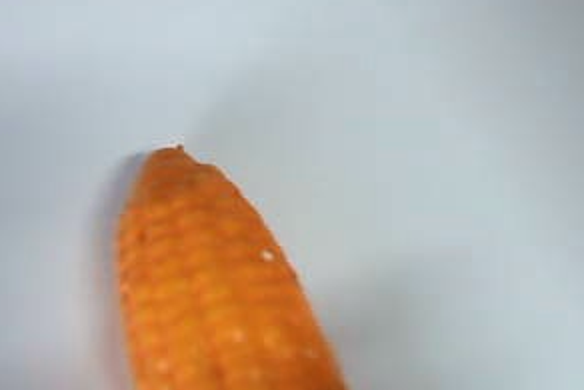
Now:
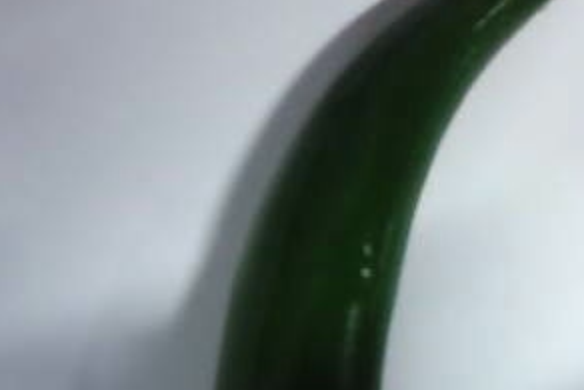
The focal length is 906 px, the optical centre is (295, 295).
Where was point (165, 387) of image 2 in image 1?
out of view
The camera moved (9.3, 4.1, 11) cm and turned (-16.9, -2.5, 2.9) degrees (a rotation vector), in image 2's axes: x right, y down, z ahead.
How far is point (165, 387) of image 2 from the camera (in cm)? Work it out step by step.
Same point in image 1: out of view, so can't triangulate
Estimated depth ≈ 13.7 cm
